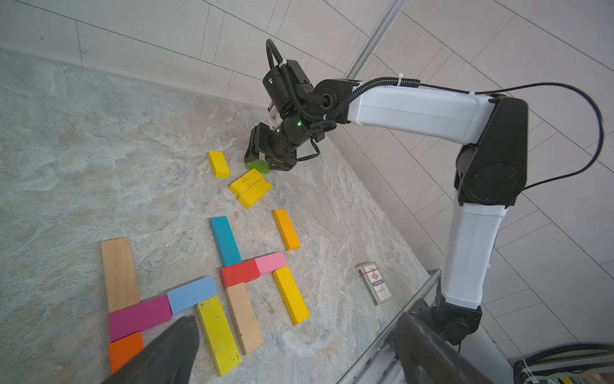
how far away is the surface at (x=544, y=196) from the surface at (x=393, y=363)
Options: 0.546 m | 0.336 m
0.546 m
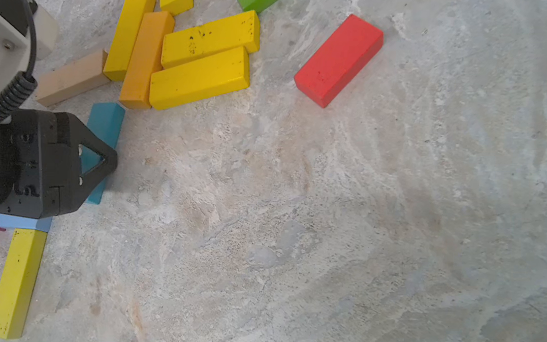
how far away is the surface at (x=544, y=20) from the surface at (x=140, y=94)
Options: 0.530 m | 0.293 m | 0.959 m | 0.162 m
0.293 m
